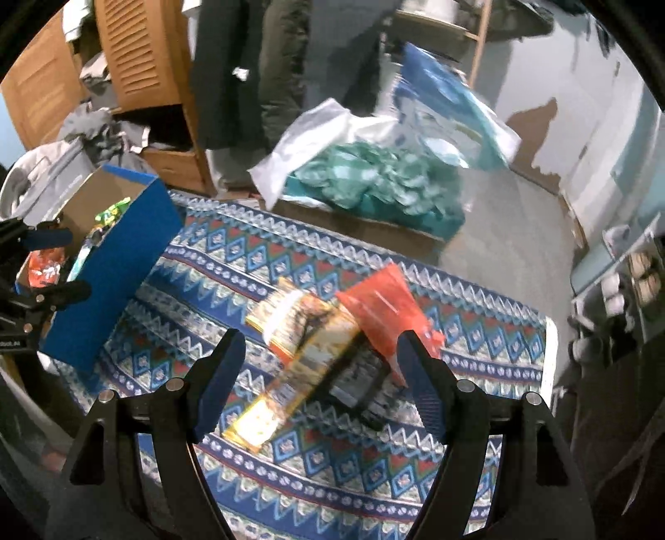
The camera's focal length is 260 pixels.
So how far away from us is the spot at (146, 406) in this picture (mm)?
I'd say 61 millimetres.
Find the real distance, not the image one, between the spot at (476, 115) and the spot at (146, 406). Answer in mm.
Around 387 millimetres, point to point.
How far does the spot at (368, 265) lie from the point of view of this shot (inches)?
Its depth is about 13.3 inches.
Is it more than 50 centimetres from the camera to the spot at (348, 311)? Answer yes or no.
No
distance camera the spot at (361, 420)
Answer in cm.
Looks like 25.7 centimetres.
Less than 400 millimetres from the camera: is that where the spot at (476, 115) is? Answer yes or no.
Yes
